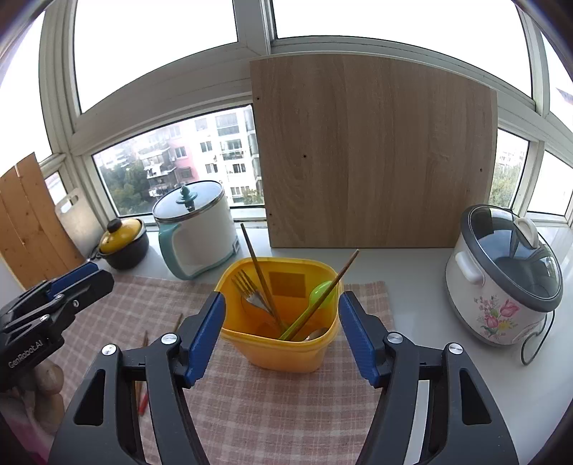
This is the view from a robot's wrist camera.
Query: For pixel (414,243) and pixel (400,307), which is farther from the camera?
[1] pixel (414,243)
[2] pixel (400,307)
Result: [1] pixel (414,243)
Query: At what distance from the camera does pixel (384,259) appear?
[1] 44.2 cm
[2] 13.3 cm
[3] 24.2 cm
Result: [1] 44.2 cm
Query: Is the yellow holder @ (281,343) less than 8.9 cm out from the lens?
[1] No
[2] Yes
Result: [1] No
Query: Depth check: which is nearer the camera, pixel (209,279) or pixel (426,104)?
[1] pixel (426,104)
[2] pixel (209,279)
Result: [1] pixel (426,104)
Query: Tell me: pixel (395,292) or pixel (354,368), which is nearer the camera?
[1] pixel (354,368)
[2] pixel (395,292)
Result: [1] pixel (354,368)
